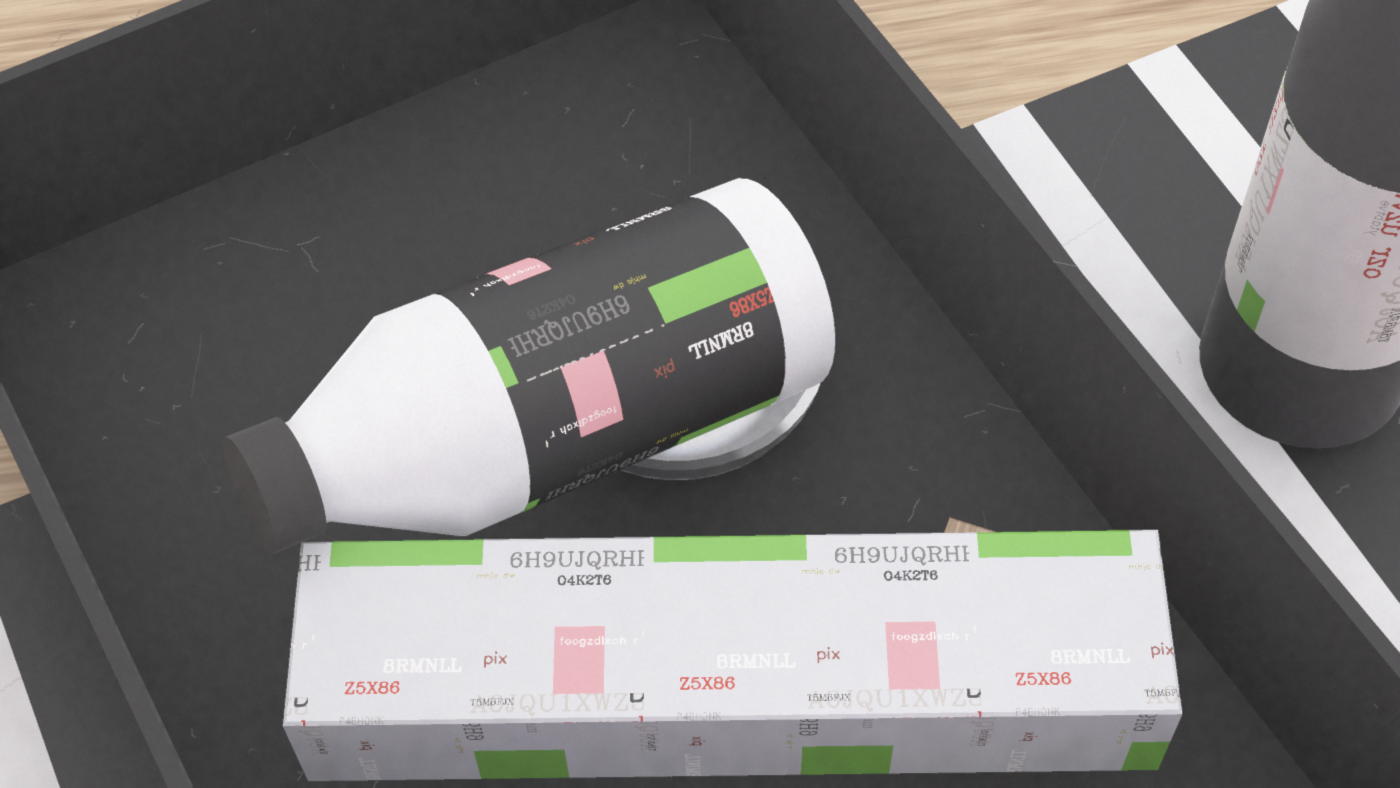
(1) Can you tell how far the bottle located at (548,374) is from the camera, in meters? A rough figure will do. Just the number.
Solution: 0.52
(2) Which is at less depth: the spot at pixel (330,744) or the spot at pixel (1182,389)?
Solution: spot at pixel (330,744)
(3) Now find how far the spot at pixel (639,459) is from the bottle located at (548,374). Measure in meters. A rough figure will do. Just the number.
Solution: 0.04
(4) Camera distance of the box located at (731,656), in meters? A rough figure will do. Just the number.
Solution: 0.50
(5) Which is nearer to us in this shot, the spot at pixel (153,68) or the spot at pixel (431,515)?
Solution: spot at pixel (431,515)
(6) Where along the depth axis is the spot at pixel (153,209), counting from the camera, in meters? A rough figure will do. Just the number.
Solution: 0.67
